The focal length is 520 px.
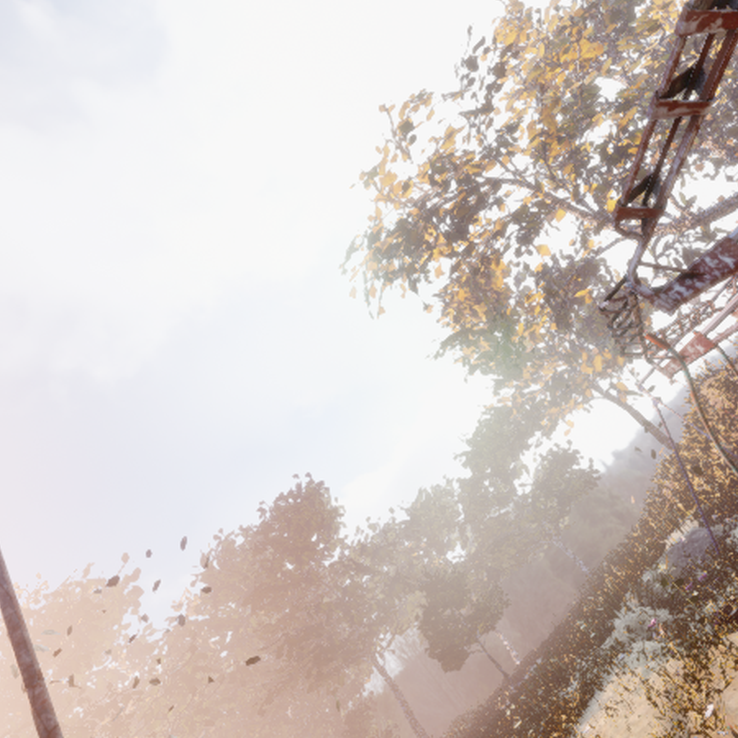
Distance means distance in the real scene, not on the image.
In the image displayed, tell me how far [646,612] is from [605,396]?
39.9 m

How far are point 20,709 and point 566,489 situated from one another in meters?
52.4

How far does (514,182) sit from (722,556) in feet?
76.1

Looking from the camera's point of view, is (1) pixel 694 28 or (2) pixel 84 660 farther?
(2) pixel 84 660

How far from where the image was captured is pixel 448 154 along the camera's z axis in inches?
1164

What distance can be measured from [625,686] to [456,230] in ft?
74.4

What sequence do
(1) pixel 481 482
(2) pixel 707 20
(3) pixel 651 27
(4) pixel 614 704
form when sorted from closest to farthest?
1. (2) pixel 707 20
2. (4) pixel 614 704
3. (3) pixel 651 27
4. (1) pixel 481 482

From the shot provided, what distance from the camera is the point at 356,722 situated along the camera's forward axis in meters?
55.7

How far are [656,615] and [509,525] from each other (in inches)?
1335

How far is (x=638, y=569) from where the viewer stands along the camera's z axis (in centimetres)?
2730

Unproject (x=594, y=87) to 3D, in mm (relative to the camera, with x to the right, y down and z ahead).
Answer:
(15479, -19372, 33868)

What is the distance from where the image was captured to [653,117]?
5.91 ft

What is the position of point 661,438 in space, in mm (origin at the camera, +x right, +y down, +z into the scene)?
(29833, 6654, 54439)

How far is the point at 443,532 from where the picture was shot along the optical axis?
66.1 m

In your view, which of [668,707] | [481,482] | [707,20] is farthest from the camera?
[481,482]

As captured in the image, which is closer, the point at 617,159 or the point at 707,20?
the point at 707,20

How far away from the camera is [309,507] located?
55949mm

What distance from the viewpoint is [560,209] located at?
3271 centimetres

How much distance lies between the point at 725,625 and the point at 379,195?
86.6ft

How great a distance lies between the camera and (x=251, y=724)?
209 feet

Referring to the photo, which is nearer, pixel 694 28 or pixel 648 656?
pixel 694 28

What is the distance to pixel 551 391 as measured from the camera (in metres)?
51.0

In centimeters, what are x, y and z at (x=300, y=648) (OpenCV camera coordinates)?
(-568, 2315, 4735)
